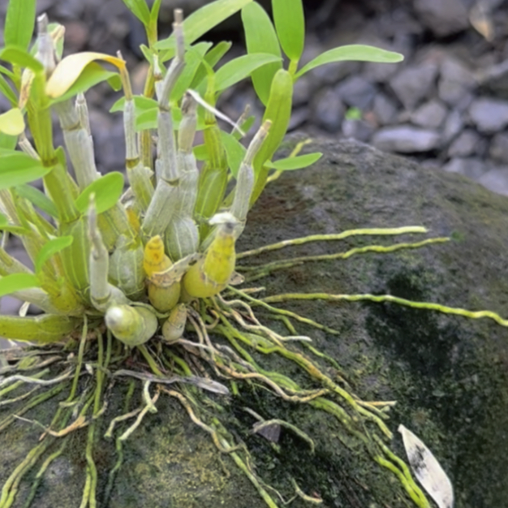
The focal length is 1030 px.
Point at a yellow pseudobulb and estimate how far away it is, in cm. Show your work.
Location: (214, 260)
Edges: (198, 297), (234, 217)
Size in the image = √((234 - 198)² + (297 - 217)²) = 88 px
Real size ≈ 3.5 cm
Depth = focal length × real size / size in the image = 1030 × 3.5 / 88 = 41.0 cm
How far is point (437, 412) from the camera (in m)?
0.48
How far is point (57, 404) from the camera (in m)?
0.44
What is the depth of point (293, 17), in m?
0.44
